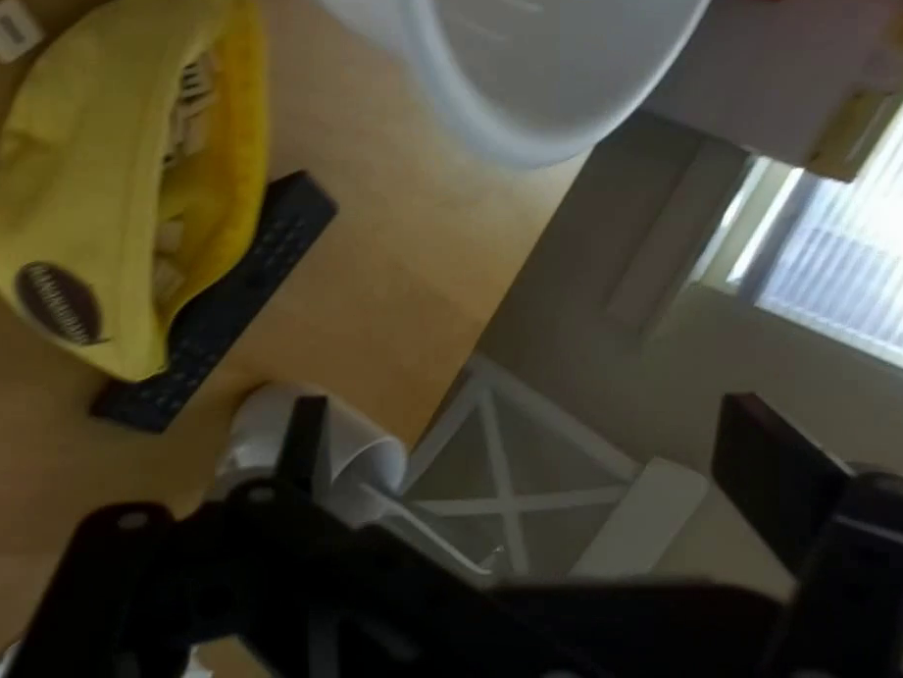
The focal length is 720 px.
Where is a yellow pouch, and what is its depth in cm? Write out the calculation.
Position in the image: (82, 197)
Edge pixels: (9, 110), (259, 213)
Apparent size = sqrt((259 - 9)^2 + (213 - 110)^2) = 270 px
Actual size ≈ 11.6 cm
Depth = focal length * actual size / apparent size = 720 * 11.6 / 270 = 30.9 cm
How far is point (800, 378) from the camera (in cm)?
131.5
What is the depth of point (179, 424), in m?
0.442
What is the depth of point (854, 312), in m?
1.380
